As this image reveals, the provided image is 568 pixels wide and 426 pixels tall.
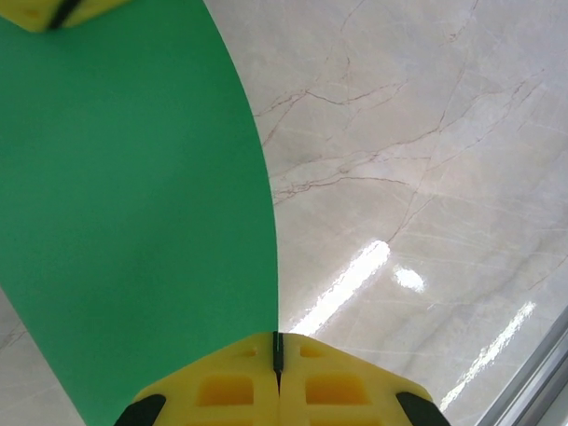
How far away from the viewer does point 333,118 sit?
0.493 feet

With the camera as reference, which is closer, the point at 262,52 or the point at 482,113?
the point at 262,52

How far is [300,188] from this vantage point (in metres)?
0.14

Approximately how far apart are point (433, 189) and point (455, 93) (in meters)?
0.05

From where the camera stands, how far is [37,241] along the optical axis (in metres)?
0.12

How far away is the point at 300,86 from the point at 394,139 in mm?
47

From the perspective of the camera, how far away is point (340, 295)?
0.15 meters

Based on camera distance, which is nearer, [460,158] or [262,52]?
[262,52]

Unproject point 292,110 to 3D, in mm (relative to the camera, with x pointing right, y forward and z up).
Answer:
(3, 145, 41)

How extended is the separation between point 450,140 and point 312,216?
0.07 m

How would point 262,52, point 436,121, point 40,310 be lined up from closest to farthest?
point 40,310, point 262,52, point 436,121

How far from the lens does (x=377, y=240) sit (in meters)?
0.15

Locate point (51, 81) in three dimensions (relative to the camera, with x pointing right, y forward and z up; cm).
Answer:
(-7.5, 11.6, 4.3)

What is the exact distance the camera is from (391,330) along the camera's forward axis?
0.15 metres

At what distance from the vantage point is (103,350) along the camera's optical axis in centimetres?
12.2

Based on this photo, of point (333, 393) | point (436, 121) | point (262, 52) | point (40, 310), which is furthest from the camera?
point (436, 121)

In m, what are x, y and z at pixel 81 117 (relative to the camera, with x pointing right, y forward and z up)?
(-0.067, 0.119, 0.032)

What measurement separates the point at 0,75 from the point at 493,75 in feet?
0.66

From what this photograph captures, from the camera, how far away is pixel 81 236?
0.12 m

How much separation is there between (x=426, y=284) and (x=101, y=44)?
0.517ft

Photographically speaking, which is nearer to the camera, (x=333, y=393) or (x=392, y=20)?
(x=333, y=393)

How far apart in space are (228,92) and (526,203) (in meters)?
0.15

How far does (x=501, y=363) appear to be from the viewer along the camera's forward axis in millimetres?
171
